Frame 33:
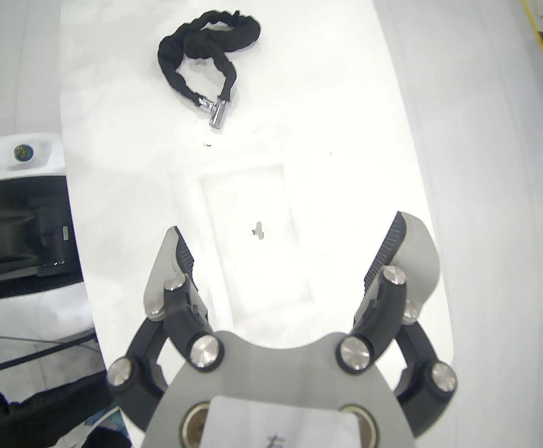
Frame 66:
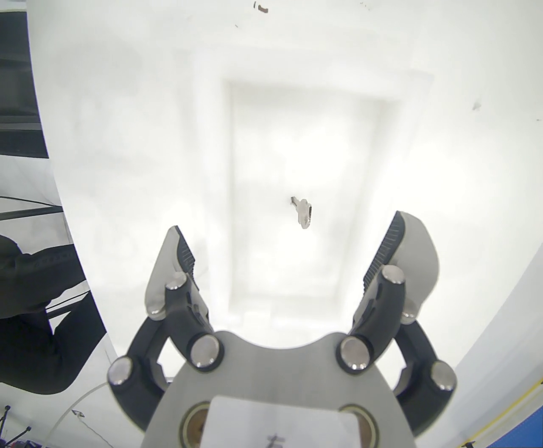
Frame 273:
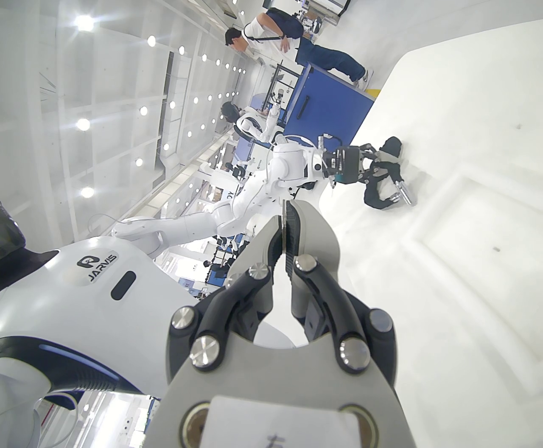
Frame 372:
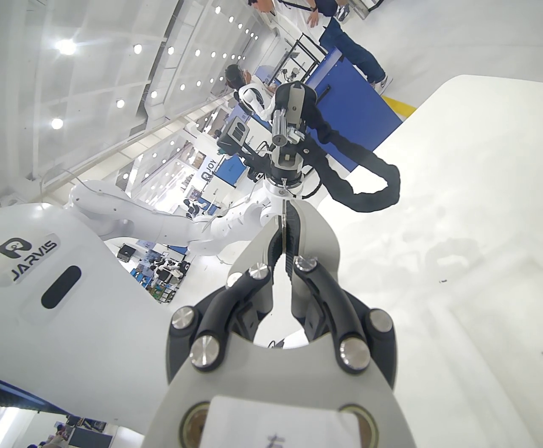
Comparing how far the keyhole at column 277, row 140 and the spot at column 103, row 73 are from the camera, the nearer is the keyhole at column 277, row 140.
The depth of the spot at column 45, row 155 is 3188 mm.
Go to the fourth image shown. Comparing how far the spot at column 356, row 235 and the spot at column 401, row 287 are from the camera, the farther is the spot at column 356, row 235.
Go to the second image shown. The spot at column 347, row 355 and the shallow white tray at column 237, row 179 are 167 mm apart.
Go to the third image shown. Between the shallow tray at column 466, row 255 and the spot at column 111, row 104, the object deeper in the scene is the spot at column 111, row 104.
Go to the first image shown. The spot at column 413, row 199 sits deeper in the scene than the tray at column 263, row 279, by 58 mm.
